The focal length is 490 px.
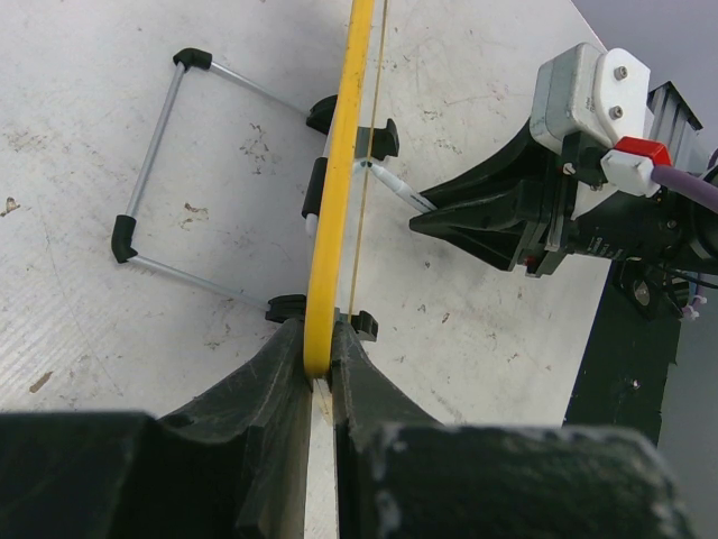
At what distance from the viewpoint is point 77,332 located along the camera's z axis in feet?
0.812

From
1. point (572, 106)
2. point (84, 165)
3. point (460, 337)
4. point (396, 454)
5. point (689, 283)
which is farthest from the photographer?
point (689, 283)

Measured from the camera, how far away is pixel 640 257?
29.0cm

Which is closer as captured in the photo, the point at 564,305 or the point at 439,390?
the point at 439,390

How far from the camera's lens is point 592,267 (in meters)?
0.521

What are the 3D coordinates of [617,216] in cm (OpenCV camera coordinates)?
(14.3, -2.9, 27.5)

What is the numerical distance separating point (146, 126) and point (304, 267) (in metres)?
0.134

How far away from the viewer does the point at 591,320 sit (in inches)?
19.65

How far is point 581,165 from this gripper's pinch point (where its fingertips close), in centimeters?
14.4

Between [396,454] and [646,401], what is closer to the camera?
[396,454]

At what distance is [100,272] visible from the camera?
0.261 metres

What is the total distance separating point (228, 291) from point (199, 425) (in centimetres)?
23.4

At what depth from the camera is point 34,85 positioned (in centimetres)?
26.5

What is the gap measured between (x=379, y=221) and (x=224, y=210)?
0.123 meters

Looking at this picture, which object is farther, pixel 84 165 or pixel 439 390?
pixel 439 390

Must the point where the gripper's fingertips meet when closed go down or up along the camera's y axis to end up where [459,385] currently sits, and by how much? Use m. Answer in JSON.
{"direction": "down", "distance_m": 0.072}

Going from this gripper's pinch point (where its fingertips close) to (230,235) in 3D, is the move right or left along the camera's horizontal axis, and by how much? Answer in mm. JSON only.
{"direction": "left", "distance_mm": 70}

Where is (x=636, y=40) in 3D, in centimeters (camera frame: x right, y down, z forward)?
(39.9, -32.9, 71.5)

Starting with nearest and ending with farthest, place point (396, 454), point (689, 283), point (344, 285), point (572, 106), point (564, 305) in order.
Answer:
point (396, 454), point (572, 106), point (344, 285), point (564, 305), point (689, 283)

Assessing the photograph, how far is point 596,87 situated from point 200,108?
23.4 centimetres

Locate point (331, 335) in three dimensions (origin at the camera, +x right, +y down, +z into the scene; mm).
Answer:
(-7, 16, 115)

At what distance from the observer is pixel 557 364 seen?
0.453m

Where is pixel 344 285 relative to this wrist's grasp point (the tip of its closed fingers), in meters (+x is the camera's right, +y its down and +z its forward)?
(0.002, -0.007, 0.198)

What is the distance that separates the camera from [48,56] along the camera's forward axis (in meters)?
0.273

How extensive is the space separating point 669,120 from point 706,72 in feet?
0.243

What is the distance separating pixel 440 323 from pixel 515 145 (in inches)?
5.96

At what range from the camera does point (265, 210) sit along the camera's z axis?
32.7 centimetres
